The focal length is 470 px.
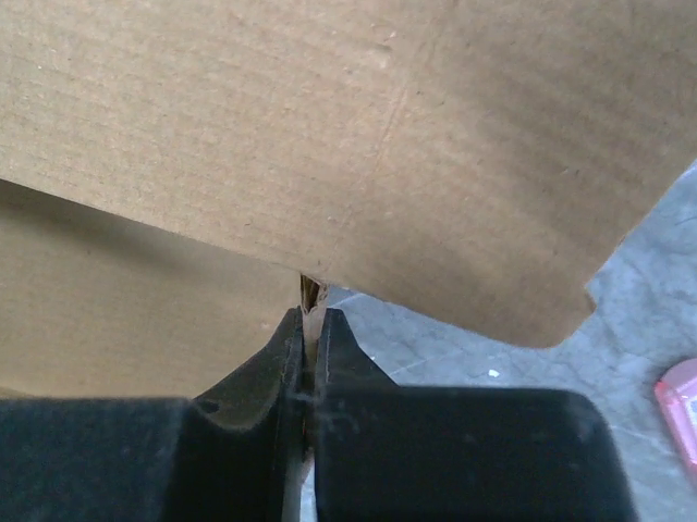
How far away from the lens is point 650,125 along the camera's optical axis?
9.3 cm

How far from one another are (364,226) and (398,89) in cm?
2.9

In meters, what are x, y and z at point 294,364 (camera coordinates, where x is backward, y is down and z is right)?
(-0.098, 0.021, -0.011)

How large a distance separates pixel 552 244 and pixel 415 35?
0.177 ft

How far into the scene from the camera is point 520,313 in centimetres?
11.5

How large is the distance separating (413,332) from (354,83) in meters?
0.108

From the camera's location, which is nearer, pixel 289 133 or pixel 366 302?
pixel 289 133

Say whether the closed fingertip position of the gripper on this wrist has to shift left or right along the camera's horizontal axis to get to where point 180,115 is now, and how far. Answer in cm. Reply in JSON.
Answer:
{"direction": "left", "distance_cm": 2.4}

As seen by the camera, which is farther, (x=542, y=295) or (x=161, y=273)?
(x=161, y=273)

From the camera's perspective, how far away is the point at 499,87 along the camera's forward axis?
0.090 metres

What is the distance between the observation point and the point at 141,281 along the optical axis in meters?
0.159

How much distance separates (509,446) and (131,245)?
0.492 ft

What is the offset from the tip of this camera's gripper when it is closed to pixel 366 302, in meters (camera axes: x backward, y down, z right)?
(-0.022, -0.003, 0.016)

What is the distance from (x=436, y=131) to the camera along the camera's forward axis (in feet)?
0.307

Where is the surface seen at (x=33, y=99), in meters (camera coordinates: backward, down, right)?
(-0.091, -0.032, -0.063)

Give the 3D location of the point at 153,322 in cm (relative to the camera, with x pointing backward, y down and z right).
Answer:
(-16.4, 2.2, -6.9)

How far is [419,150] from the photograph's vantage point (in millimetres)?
95

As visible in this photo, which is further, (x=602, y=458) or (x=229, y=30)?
(x=229, y=30)

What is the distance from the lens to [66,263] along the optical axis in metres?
0.155

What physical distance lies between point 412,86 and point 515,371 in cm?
13.3

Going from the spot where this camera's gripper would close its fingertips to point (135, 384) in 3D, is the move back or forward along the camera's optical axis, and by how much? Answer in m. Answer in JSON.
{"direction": "forward", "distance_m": 0.021}

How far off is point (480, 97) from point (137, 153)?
7.0cm

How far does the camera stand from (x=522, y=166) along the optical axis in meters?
0.097

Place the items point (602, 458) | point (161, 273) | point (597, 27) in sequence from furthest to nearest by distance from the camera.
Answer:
point (161, 273), point (597, 27), point (602, 458)

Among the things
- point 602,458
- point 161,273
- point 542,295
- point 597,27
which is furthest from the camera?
point 161,273

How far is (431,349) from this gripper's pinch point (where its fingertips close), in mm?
53

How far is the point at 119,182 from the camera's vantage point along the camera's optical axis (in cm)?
9.9
